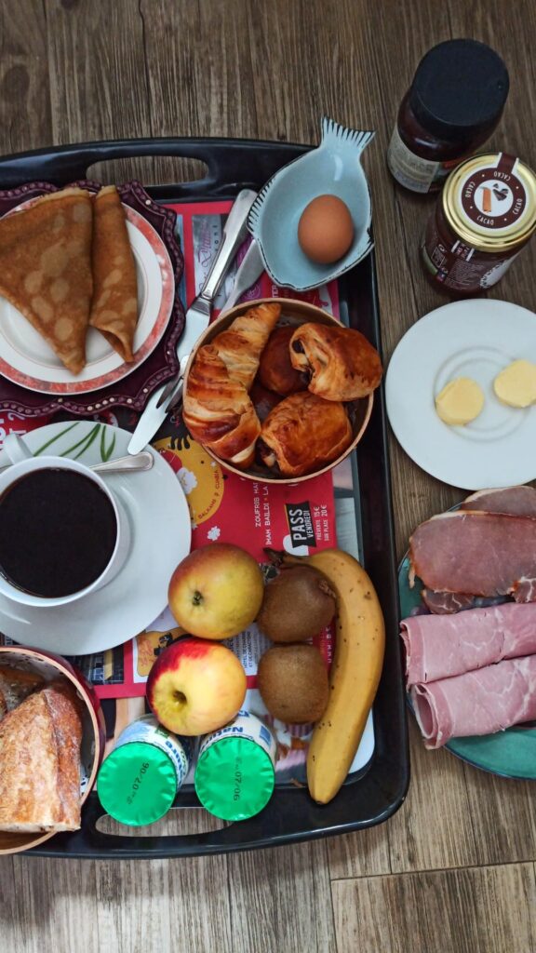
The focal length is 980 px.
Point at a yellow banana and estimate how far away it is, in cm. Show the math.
Pixel: (346, 671)
Edges: (331, 798), (354, 558)
Size in the image = √((354 - 331)² + (798 - 558)²) = 241 px
Actual size ≈ 19.0 cm
Distance from the camera = focal length · actual size / size in the image = 980 · 19.0 / 241 = 77.3 cm
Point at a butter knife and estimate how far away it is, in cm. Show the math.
Pixel: (194, 320)
Edges: (138, 451), (252, 191)
Size in the image = √((252 - 138)² + (451 - 191)²) = 284 px
Actual size ≈ 23.1 cm
Distance from the camera = focal length · actual size / size in the image = 980 · 23.1 / 284 = 79.7 cm
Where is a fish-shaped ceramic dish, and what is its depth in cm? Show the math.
Pixel: (298, 195)
Edges: (276, 283), (349, 128)
Size in the image = √((349 - 276)² + (283 - 128)²) = 171 px
Actual size ≈ 13.7 cm
Distance from the camera = focal length · actual size / size in the image = 980 · 13.7 / 171 = 78.5 cm
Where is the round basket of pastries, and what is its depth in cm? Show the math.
Pixel: (280, 390)
Edges: (183, 407), (381, 372)
Size in the image = √((381 - 183)² + (407 - 372)²) = 201 px
Actual size ≈ 15.1 cm
Distance from the camera = focal length · actual size / size in the image = 980 · 15.1 / 201 = 73.6 cm
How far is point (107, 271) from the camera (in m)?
0.779
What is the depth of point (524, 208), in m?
0.741
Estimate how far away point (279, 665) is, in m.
0.749
